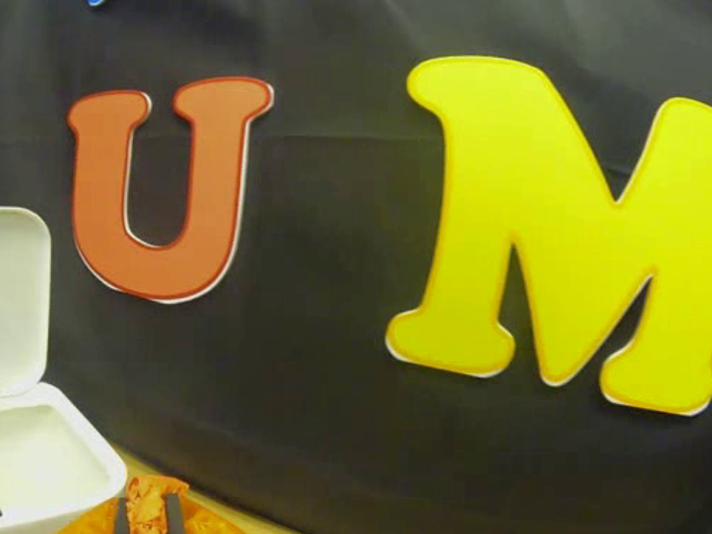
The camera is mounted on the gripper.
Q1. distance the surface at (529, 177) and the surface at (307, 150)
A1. That's roughly 21.7 cm.

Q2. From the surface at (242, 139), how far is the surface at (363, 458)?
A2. 40.1 cm

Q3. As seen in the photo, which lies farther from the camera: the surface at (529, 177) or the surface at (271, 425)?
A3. The surface at (271, 425), I'd say.

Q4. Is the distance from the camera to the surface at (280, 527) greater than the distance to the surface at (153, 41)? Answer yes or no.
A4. yes

